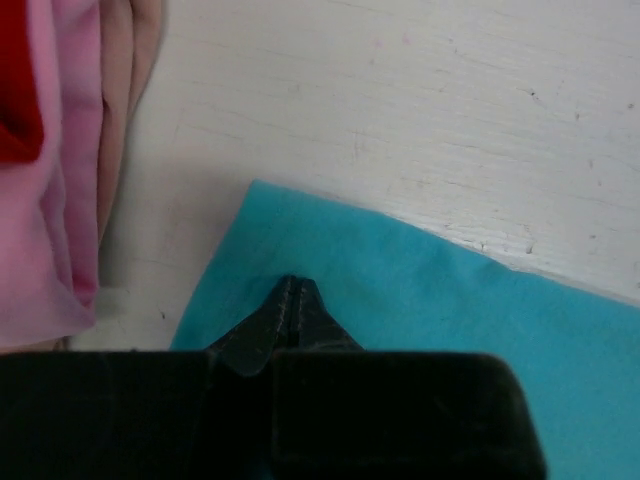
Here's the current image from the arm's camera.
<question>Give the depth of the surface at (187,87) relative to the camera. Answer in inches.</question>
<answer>Around 6.1 in.</answer>
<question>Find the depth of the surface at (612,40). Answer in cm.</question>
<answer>Around 15.0 cm.</answer>
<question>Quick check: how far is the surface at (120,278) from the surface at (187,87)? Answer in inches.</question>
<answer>Around 3.2 in.</answer>
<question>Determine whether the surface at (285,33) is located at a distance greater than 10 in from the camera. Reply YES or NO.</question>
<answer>NO.</answer>
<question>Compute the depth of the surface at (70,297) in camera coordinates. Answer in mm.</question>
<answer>Around 111 mm.</answer>
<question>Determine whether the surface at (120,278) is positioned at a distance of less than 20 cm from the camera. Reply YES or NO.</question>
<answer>YES.</answer>
